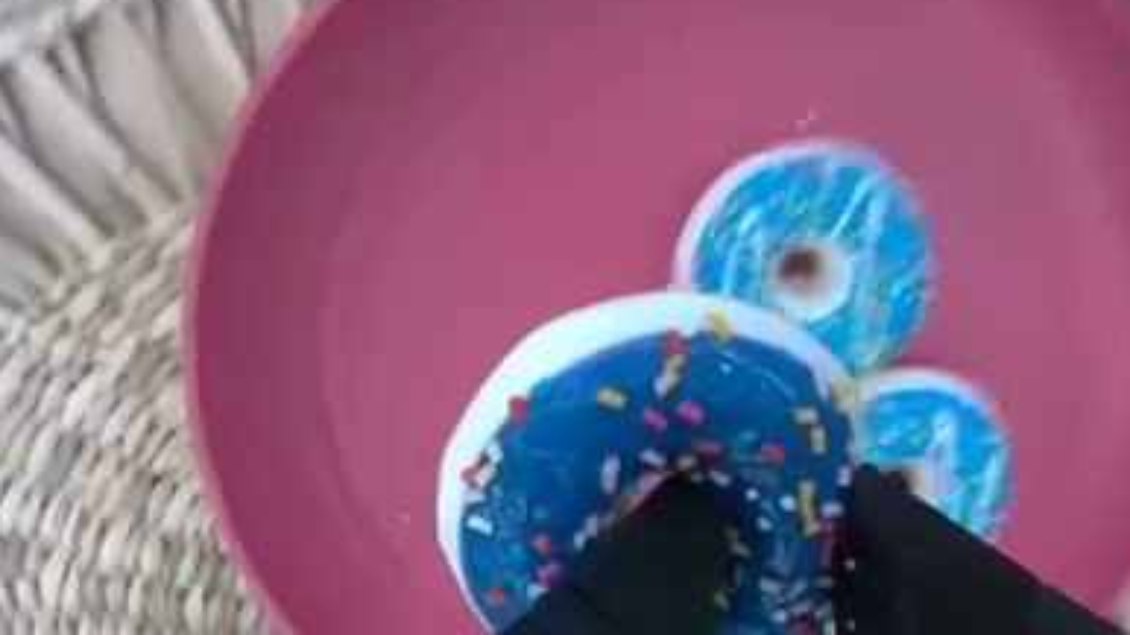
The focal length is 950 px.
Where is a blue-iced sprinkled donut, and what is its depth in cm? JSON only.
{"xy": [803, 244], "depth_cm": 17.6}
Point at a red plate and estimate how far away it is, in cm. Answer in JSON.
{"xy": [680, 1], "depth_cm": 16.7}
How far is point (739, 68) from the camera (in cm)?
17.3
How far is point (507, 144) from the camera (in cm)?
17.5
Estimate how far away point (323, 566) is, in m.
0.188
